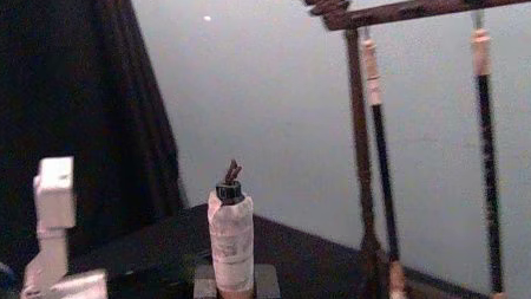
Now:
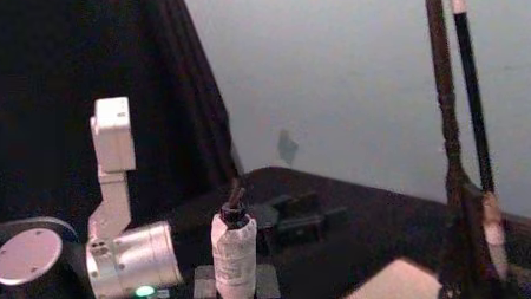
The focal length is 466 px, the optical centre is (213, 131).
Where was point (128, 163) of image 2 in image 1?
[67, 221]
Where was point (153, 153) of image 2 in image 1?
[101, 181]
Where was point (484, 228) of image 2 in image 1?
[390, 292]
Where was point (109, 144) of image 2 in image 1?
[50, 204]
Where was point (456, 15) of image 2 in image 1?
[373, 106]
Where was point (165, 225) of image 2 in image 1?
[101, 273]
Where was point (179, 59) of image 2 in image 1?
[133, 91]
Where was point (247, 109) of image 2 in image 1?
[195, 145]
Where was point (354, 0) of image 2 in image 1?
[298, 59]
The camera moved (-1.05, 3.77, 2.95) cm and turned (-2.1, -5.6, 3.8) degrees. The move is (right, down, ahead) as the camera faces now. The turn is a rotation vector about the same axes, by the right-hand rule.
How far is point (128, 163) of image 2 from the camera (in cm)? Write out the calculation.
In image 1: (67, 221)
Lens distortion: small
Corrected for the turn = (67, 221) rotated by (2.1, 5.6, -3.8) degrees = (122, 209)
Disparity in y = 209 - 163 = 46 px
Pixels from centre = 209 - 131 = 78 px
Depth = (focal length * move down - pixels from centre * move ahead) / disparity = (466 * 3.77 - 78 * 2.95) / 46 = (1756.82 - 230.1) / 46 = 1526.72 / 46 = 33.2 cm
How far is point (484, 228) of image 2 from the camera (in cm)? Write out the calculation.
In image 1: (390, 292)
Lens distortion: small
Corrected for the turn = (390, 292) rotated by (2.1, 5.6, -3.8) degrees = (452, 266)
Disparity in y = 266 - 228 = 38 px
Pixels from centre = 266 - 131 = 135 px
Depth = (focal length * move down - pixels from centre * move ahead) / disparity = (466 * 3.77 - 135 * 2.95) / 38 = (1756.82 - 398.25) / 38 = 1358.57 / 38 = 35.8 cm
